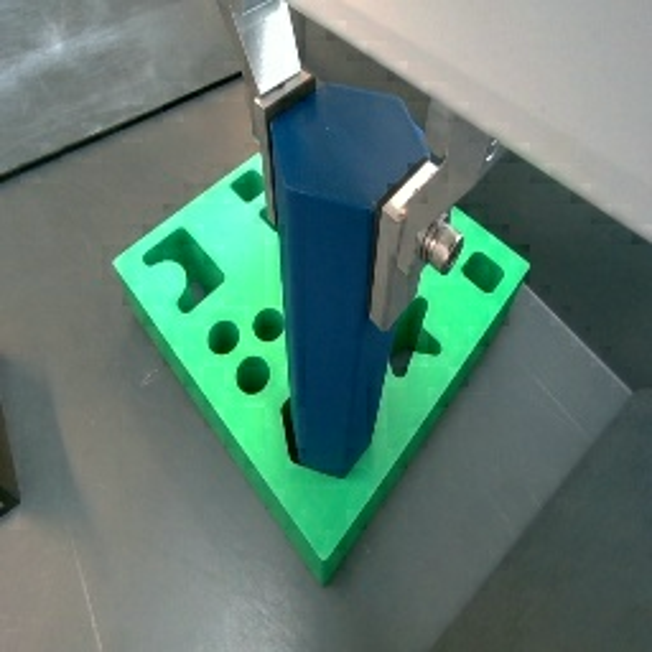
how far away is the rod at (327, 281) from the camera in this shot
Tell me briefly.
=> About 13.5 cm from the camera.
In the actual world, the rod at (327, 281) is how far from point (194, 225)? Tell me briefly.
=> About 22.0 cm.
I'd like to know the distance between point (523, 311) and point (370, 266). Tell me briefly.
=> Close to 27.7 cm.
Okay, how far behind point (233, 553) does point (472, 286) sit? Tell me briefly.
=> 3.9 cm.
